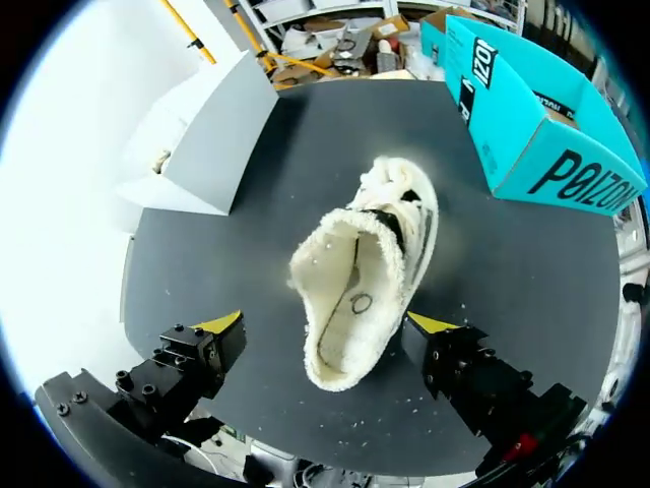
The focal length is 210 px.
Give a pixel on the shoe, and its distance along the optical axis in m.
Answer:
[366,268], 0.232 m

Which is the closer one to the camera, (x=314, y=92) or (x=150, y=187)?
(x=150, y=187)

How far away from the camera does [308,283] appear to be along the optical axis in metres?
0.172

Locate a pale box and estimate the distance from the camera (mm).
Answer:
(204, 133), 242 mm

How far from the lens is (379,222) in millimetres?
117

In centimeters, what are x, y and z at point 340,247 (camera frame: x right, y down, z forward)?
(1.2, 0.5, 19.2)

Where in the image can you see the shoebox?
(528, 113)

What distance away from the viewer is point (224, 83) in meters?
0.241

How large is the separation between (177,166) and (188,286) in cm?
20.8

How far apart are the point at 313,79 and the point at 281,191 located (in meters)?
1.842

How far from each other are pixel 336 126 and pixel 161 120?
1.766 feet

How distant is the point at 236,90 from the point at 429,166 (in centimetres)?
32.5

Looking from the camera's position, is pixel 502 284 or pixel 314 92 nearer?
pixel 502 284

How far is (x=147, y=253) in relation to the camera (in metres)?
0.384

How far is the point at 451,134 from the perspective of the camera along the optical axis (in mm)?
260

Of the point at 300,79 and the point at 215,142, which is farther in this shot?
the point at 300,79

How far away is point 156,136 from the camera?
41.8 cm

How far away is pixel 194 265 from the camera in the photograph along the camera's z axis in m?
0.322

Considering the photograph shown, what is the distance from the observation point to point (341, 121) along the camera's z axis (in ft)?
1.044

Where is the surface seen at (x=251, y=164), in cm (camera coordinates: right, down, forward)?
(-13.3, -13.6, 34.4)
